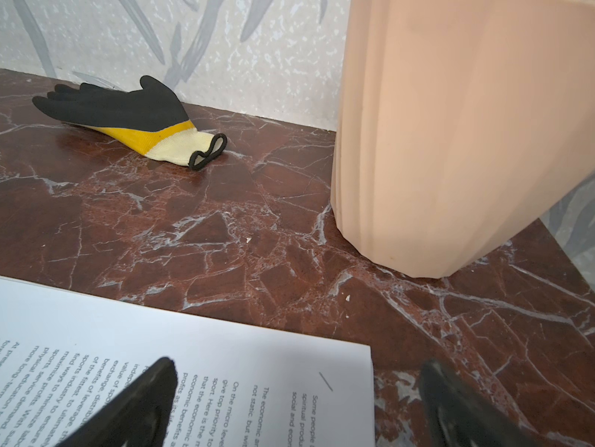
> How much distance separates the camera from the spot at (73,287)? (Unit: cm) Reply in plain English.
In this image, the depth of the spot at (73,287) is roughly 18.8 centimetres.
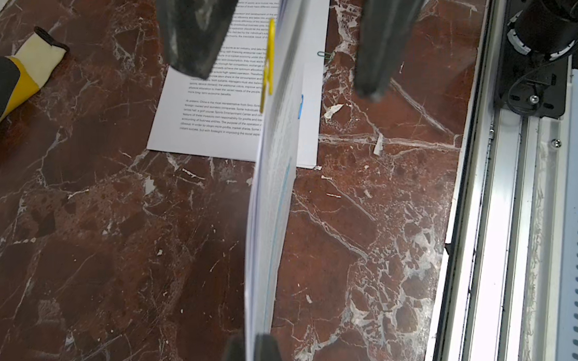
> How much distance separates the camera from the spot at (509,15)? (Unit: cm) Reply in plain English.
In this image, the depth of the spot at (509,15) is roughly 46.2 centimetres.
